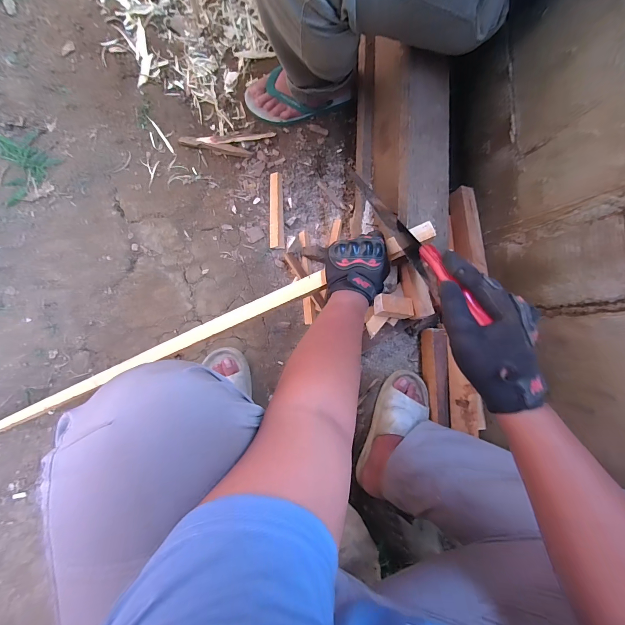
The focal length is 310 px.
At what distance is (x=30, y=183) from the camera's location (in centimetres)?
66.3

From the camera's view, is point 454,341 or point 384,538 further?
point 384,538

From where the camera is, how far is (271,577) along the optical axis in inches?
6.16

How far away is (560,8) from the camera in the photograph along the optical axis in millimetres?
556

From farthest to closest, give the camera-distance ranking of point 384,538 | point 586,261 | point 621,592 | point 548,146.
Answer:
1. point 384,538
2. point 548,146
3. point 586,261
4. point 621,592

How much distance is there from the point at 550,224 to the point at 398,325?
1.131ft

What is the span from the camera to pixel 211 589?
0.146 metres

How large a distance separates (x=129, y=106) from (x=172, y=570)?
0.872 m

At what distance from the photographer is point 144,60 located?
0.684m

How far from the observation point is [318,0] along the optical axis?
14.03 inches

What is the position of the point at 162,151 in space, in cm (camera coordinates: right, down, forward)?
(-34.8, -37.3, 71.2)

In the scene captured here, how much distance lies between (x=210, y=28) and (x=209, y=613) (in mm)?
975

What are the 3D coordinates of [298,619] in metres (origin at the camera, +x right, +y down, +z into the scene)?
(-0.007, 0.154, 0.154)

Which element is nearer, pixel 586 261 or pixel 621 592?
pixel 621 592

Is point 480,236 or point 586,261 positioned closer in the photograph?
point 586,261

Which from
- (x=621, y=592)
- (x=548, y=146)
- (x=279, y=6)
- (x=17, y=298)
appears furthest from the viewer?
(x=17, y=298)

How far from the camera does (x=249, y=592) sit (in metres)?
0.148

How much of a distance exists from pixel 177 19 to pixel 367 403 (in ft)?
3.210

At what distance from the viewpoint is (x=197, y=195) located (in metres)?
0.720

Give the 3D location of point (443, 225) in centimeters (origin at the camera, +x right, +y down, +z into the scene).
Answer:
(25.0, -16.6, 58.7)

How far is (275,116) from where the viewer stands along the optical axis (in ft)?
2.374

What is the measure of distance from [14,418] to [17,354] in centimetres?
12.9

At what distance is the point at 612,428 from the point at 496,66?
0.768 m
